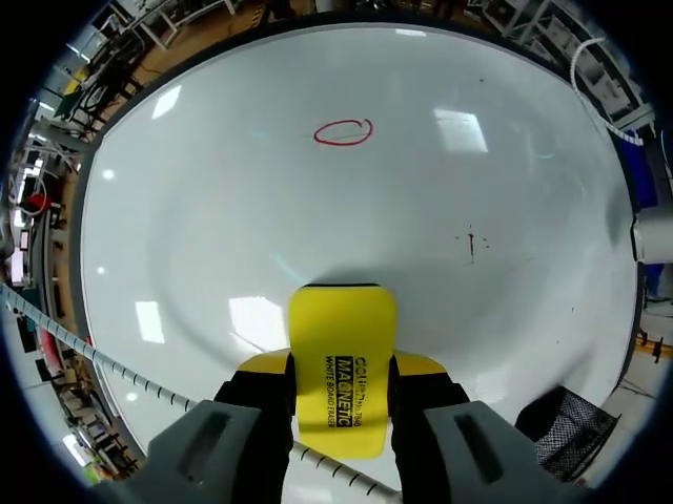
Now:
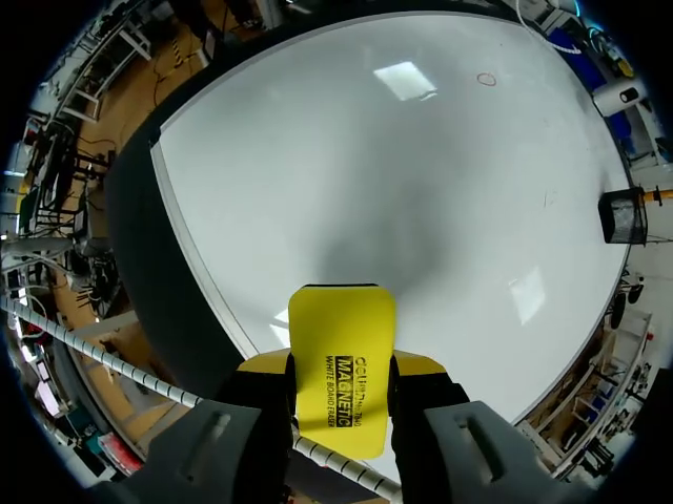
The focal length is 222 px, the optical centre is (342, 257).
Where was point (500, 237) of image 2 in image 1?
[199, 371]
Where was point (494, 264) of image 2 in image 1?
[190, 386]
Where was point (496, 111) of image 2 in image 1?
[300, 201]
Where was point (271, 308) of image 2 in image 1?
[93, 301]
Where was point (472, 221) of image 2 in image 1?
[173, 335]
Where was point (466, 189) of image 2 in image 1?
[175, 302]
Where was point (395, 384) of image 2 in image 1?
on the gripper
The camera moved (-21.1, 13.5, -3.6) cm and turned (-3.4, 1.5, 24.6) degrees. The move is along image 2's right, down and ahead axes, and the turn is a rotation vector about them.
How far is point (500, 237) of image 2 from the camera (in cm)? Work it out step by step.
Same point in image 1: (199, 371)
Lens distortion: too large to triangulate
Depth by eye: about 16.5 cm
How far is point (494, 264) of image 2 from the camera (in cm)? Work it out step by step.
Same point in image 1: (190, 386)
Lens distortion: too large to triangulate
Depth by eye: about 16.6 cm
